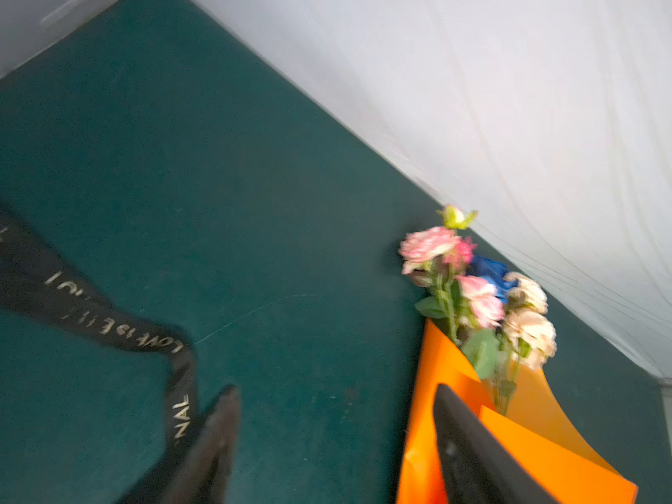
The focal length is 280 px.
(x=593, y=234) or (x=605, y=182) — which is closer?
(x=605, y=182)

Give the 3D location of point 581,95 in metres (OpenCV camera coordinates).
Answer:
(0.229, -0.136, 0.259)

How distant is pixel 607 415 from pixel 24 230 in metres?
0.827

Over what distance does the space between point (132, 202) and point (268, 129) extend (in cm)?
16.5

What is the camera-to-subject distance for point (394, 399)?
0.325m

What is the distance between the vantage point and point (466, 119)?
12.49 inches

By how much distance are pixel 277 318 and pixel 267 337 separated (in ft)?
0.066

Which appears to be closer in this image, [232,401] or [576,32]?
[232,401]

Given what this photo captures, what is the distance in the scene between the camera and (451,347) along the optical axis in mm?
316

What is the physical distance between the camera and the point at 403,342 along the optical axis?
35.1 centimetres

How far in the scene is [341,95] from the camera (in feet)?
1.144

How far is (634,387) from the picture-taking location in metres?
0.570

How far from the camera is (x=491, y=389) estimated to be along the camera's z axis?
35.4 centimetres

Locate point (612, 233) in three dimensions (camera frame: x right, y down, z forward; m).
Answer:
(0.368, -0.024, 0.374)

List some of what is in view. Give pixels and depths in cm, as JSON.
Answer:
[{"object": "black ribbon", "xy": [66, 296], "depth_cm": 22.1}]

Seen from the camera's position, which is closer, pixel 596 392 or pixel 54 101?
pixel 54 101

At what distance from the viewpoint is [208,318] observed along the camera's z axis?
262mm

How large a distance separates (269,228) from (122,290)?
139mm
